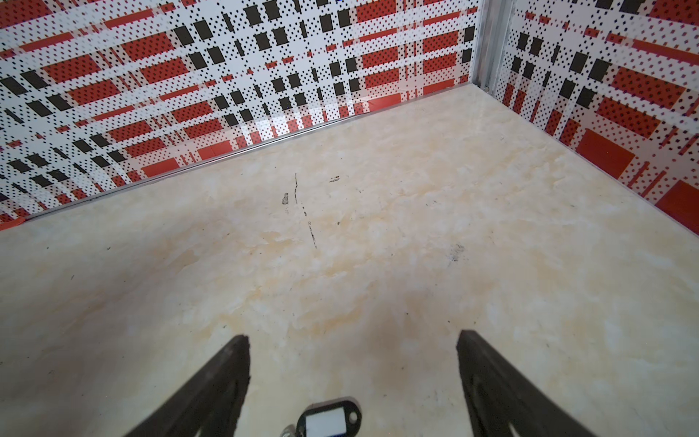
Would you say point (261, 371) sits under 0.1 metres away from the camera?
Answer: no
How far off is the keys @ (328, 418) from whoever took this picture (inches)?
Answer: 7.2 inches
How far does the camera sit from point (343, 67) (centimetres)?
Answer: 45.8 centimetres
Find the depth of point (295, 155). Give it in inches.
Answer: 16.5 inches
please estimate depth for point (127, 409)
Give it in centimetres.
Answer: 21.4 centimetres
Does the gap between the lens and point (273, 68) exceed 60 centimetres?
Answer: no
